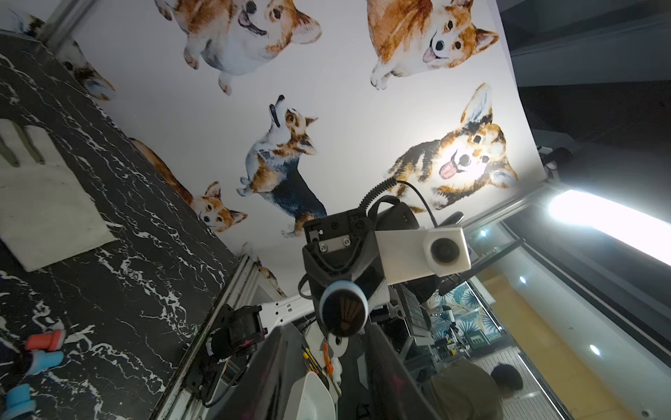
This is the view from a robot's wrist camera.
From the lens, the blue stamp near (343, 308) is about 0.143 metres away.
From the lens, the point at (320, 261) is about 0.191 metres away.
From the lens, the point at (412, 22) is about 0.549 metres away.
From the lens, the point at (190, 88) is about 0.622 metres away.
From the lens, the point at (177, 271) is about 0.559 metres away.
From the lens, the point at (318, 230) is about 0.235 metres away.
